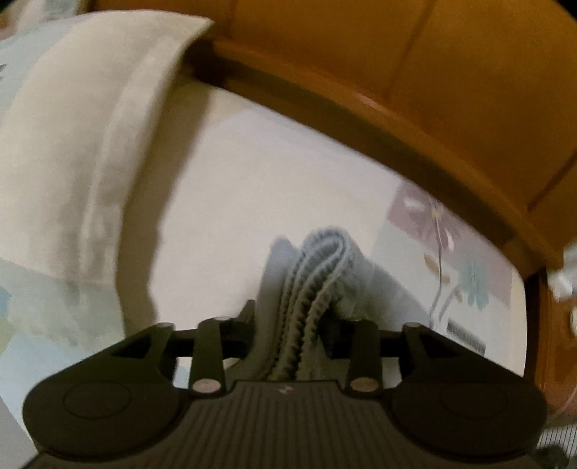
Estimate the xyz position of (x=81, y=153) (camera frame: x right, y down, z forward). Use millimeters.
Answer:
(-127, -56, 123)

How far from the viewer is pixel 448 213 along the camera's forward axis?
295 mm

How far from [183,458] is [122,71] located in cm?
22.9

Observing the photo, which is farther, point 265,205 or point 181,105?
point 181,105

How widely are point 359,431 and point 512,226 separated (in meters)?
0.41

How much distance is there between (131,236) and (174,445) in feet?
0.65

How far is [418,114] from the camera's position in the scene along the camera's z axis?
27.5cm

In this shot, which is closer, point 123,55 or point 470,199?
point 123,55

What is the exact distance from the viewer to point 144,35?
16.0cm

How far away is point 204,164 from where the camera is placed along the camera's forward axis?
0.818 feet

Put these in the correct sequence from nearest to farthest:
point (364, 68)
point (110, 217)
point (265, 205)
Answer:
point (110, 217) < point (265, 205) < point (364, 68)

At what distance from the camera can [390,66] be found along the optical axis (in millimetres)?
257

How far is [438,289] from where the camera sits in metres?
0.23

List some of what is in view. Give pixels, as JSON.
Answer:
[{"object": "garment", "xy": [317, 274]}]

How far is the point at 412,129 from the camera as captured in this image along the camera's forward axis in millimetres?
283

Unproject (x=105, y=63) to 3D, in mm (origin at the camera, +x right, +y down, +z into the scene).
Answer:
(-135, -134, 131)

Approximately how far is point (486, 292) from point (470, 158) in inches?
6.61

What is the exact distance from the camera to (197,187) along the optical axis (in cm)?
23.4
